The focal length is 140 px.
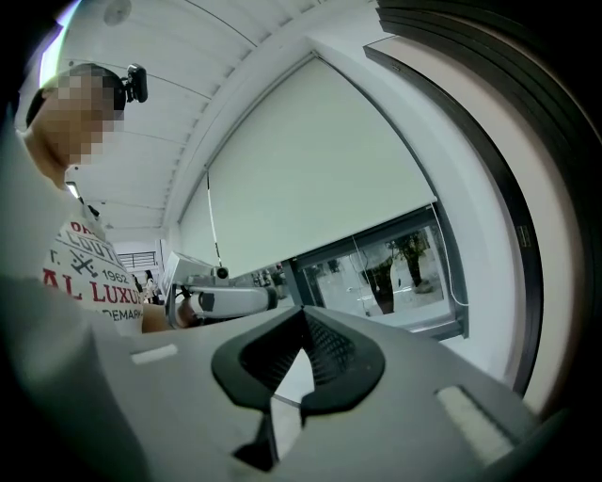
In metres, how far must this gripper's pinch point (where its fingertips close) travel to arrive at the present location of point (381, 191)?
0.659

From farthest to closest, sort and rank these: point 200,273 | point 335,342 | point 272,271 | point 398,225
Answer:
point 272,271, point 398,225, point 200,273, point 335,342

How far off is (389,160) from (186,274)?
801 millimetres

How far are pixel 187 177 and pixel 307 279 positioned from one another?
2.159 meters

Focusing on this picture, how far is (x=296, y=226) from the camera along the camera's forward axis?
827 millimetres

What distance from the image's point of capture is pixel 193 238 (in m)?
1.825

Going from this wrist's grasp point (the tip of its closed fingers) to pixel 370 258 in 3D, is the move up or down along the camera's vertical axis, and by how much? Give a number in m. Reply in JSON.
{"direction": "down", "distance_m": 0.072}

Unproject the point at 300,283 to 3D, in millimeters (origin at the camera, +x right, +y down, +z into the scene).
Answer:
(-25, 298, 889)

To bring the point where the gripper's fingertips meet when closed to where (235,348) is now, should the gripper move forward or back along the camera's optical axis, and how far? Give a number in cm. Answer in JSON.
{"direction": "back", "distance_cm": 5.7}

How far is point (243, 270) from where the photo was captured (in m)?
1.103

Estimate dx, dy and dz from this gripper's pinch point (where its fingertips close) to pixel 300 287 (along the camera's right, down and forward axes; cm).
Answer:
(-1.8, 26.7, 77.2)

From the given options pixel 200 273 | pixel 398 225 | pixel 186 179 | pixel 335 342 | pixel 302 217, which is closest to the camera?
pixel 335 342

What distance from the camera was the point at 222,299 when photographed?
0.431 ft

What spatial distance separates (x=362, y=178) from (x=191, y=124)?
1978mm

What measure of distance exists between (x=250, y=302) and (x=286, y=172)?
87.3 cm

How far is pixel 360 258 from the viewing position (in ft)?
2.738

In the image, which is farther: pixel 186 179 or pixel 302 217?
pixel 186 179

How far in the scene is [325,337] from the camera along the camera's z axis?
0.249ft

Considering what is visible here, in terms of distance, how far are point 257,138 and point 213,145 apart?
31.04 inches

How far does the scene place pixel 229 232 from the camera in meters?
1.213

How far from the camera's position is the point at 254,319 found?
3.12 inches

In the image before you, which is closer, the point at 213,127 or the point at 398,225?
the point at 398,225

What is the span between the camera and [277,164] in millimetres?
891

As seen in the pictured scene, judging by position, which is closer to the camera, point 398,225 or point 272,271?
point 398,225

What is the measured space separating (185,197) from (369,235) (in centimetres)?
269.6

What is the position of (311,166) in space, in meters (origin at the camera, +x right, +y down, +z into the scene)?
(0.043, -0.410, 0.763)

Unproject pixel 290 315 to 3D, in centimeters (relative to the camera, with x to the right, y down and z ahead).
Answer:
(-1.0, 5.3, 8.9)
